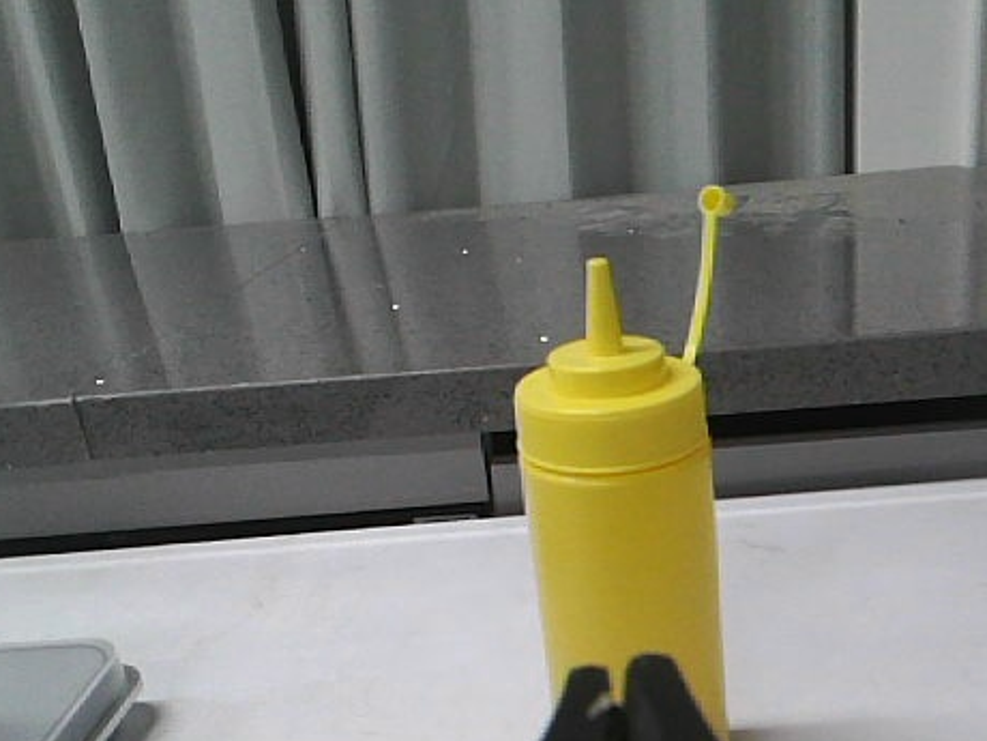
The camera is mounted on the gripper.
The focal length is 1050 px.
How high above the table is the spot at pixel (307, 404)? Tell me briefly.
It's 83 millimeters up.
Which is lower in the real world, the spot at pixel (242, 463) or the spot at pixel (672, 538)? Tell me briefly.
It's the spot at pixel (242, 463).
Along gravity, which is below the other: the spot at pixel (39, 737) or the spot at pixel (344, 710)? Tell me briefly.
It's the spot at pixel (344, 710).
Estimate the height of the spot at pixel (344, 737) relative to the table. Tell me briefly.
Its height is 0 millimeters.
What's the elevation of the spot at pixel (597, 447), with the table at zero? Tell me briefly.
It's 153 millimeters up.
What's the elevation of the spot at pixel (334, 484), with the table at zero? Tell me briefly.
Its height is 26 millimeters.
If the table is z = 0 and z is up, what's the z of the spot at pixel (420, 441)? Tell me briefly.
It's 48 millimeters up.
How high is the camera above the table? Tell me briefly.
It's 268 millimeters up.
